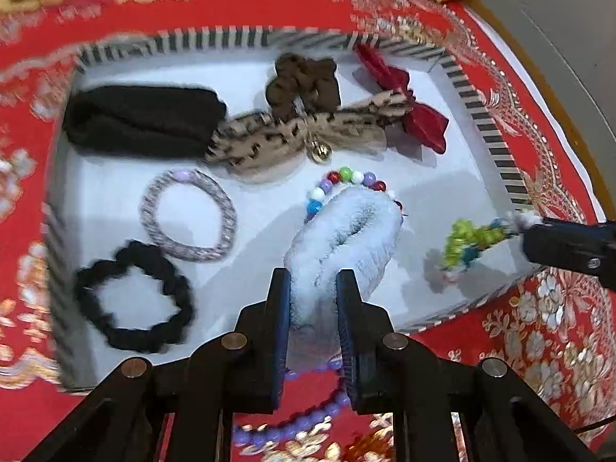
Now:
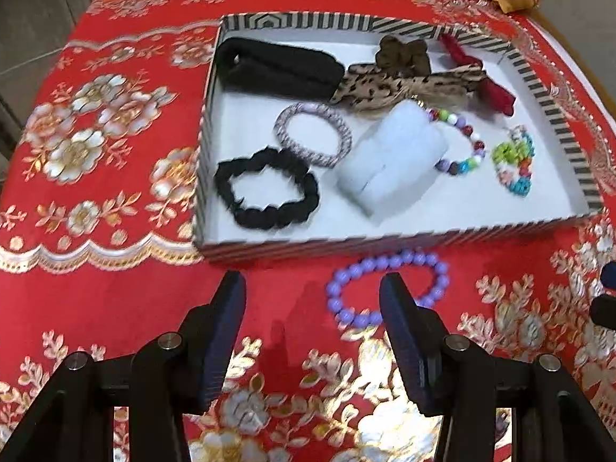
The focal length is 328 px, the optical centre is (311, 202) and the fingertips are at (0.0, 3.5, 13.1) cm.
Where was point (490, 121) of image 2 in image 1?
[415, 158]
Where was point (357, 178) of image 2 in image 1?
[242, 280]
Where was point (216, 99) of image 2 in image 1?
[70, 173]
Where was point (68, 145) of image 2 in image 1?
out of view
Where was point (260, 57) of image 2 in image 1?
[115, 112]
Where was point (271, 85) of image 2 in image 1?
[134, 146]
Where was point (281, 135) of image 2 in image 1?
[148, 220]
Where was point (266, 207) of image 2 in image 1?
[135, 329]
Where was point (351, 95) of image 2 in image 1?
[228, 158]
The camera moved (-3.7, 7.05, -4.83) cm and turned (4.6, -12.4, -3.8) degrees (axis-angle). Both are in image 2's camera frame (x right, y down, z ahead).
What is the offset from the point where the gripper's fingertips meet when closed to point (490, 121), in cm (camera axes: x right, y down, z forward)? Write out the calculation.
In image 1: (415, 158)
Lens distortion: too large to triangulate
Depth by eye ~ 28.3 cm
Right of the camera ~ 17.8 cm
Down from the camera ~ -8.1 cm
Offset = (right, down, depth) - fingertips = (17.8, -8.1, 28.3) - (0.0, 3.5, 13.1) = (17.8, -11.6, 15.2) cm
If I closed now, would that point be between the fingertips? no
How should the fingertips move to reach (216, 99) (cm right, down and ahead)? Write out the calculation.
In image 1: (70, 173)
Lens distortion: significant, but it mostly cancels in the depth
Without the rotation = (70, 173) rotated by (-4.6, 12.4, 3.8) degrees = (168, 190)
Parallax in y = 190 - 99 = 91 px
Pixels from centre = 190 - 202 = -12 px
Depth = (focal length * move down - pixels from centre * move ahead) / parallax = (328 * 7.05 - (-12) * (-4.83)) / 91 = (2312.4 - 57.96) / 91 = 2254.44 / 91 = 24.8 cm
Right of the camera ~ -7.6 cm
Down from the camera ~ -8.3 cm
Offset = (right, down, depth) - fingertips = (-7.6, -8.3, 24.8) - (0.0, 3.5, 13.1) = (-7.6, -11.8, 11.7) cm
If I closed now, would that point be between the fingertips? no
